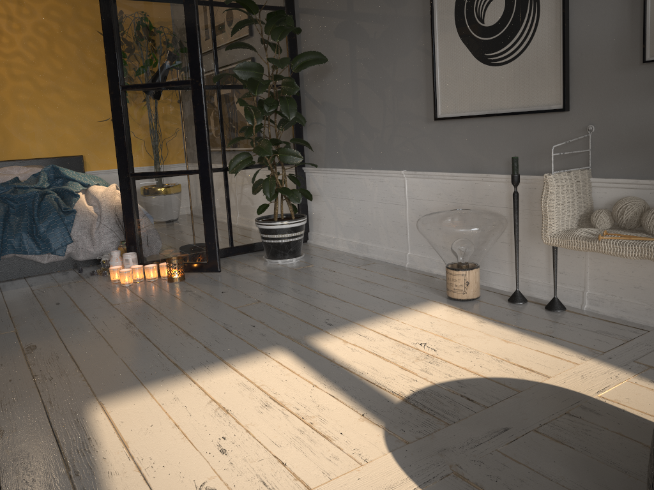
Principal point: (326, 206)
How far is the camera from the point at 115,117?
3606 millimetres

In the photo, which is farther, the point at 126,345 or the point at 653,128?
the point at 126,345

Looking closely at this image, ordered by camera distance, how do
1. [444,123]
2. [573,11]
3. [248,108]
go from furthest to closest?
[248,108]
[444,123]
[573,11]

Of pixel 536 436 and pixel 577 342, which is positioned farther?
pixel 577 342

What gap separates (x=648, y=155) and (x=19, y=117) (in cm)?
556

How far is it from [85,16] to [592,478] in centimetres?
614

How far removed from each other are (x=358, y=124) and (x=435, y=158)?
0.75m

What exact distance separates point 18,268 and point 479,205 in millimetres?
3039

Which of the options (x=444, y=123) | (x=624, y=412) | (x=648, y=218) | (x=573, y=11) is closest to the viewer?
(x=624, y=412)

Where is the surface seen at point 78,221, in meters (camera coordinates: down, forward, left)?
(0.11, 3.90, 1.72)

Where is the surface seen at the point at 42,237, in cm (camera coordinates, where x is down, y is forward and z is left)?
(21, 377, 190)

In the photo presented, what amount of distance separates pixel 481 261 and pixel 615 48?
1239 mm

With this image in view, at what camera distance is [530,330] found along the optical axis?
232 centimetres

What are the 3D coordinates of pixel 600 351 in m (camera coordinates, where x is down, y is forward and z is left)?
(0.53, 2.08, -1.00)

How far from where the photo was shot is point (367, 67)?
3624 millimetres

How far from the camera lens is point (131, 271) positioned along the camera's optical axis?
3.44 m

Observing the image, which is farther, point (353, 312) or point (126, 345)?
point (353, 312)

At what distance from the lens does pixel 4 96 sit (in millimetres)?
5555

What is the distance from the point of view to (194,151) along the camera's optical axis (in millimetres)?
3540

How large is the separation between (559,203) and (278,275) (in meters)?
1.78

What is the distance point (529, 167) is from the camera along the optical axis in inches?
106

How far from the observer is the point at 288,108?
354 cm

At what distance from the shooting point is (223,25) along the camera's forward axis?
3969 mm
